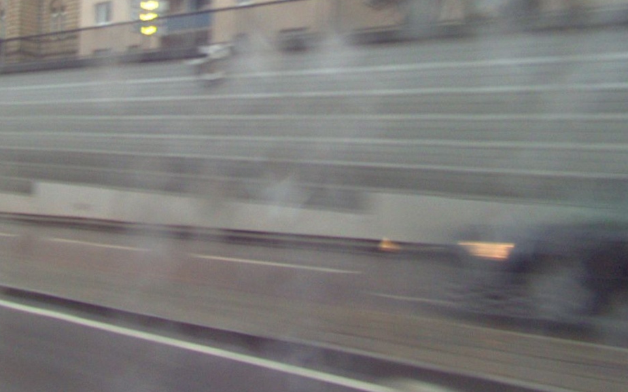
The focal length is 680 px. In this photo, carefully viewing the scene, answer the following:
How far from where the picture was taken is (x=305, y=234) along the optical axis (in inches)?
619

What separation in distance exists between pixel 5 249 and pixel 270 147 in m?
11.5

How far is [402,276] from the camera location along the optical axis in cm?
1451

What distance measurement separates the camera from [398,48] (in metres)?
14.5

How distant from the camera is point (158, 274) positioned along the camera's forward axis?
1792 centimetres

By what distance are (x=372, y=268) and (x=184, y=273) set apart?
5314 millimetres

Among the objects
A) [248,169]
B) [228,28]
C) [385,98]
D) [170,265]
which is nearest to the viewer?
[385,98]

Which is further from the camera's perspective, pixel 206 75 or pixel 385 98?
pixel 206 75

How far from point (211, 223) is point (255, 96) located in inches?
133

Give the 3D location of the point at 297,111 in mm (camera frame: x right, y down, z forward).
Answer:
(-394, -1891, 15791)

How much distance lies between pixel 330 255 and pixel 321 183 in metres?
1.62

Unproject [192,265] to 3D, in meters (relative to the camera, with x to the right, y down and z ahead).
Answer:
(-3.16, 1.78, 17.49)

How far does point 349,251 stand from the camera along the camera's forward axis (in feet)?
47.5

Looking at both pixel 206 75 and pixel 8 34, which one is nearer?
pixel 206 75

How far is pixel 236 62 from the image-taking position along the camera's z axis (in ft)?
54.7

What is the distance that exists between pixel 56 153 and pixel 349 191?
1042cm

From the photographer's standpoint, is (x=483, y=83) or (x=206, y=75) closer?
(x=483, y=83)

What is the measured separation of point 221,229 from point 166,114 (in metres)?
3.52

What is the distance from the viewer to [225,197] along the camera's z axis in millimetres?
16981

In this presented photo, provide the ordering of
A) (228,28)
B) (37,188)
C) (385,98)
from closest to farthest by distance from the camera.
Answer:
(385,98), (37,188), (228,28)

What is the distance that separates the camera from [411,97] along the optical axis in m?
14.4

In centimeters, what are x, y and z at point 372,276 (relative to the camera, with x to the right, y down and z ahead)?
(117, 163, 1479)

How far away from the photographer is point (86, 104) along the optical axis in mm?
19796
